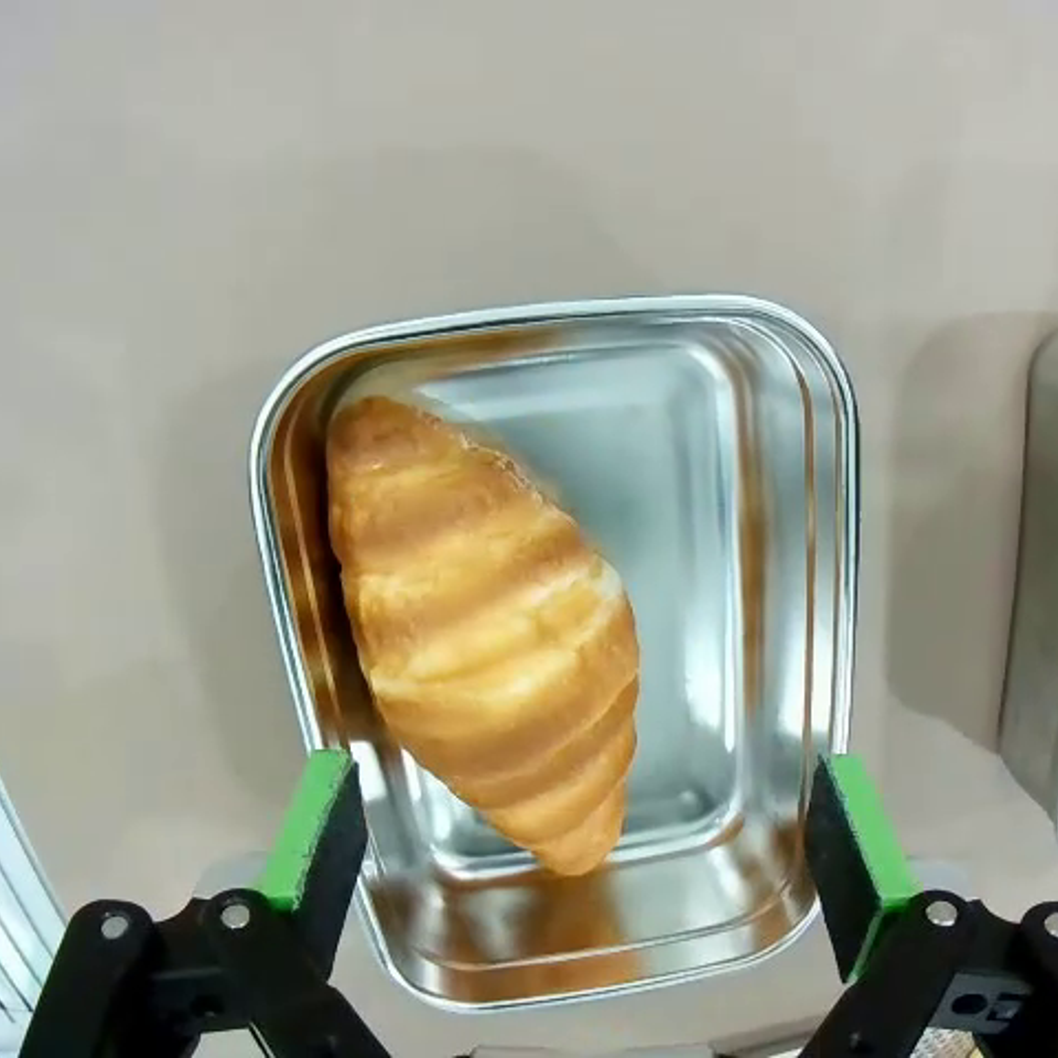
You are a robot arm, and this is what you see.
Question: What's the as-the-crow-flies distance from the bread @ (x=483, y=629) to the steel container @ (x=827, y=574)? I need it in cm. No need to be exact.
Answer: 8 centimetres

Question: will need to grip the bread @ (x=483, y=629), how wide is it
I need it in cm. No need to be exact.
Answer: 7 centimetres

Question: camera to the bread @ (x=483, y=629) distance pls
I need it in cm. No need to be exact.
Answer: 18 centimetres

